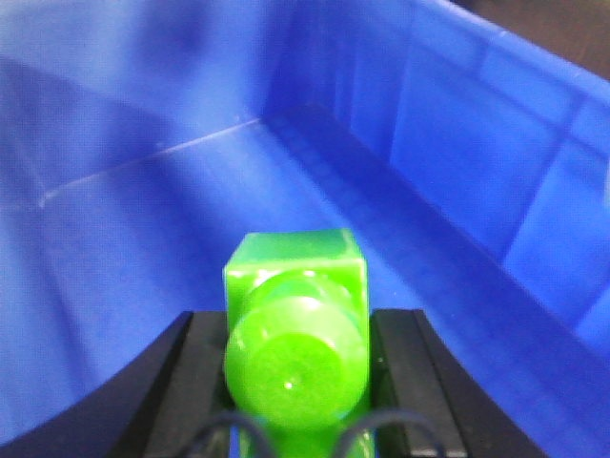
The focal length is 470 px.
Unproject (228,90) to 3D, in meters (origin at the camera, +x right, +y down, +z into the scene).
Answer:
(-0.062, -0.113, 0.451)

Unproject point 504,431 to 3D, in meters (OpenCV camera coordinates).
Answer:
(0.031, 0.033, 0.070)

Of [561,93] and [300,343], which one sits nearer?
[300,343]

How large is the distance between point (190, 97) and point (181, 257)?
0.503 ft

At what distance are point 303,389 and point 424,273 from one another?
287mm

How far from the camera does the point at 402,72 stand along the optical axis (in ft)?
1.209

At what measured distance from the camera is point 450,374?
0.085 meters

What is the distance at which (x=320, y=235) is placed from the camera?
0.419 ft

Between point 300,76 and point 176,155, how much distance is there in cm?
14.7

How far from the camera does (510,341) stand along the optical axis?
0.325m

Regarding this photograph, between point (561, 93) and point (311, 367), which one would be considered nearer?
point (311, 367)

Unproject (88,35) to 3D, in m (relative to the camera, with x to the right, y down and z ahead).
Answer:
(-0.153, -0.129, 0.355)

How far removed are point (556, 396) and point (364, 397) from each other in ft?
0.879

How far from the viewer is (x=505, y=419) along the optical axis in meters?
0.074

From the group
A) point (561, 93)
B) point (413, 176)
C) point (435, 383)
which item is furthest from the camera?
point (413, 176)

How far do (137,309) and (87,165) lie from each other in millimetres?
154

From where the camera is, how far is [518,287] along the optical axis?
35.0 cm

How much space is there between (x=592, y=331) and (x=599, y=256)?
6.1cm

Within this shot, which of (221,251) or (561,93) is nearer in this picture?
(561,93)

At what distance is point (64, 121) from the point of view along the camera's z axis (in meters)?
0.388

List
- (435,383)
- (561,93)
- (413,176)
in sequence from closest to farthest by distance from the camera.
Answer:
(435,383) → (561,93) → (413,176)

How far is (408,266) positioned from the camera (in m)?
0.364

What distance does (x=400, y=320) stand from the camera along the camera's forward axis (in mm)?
103
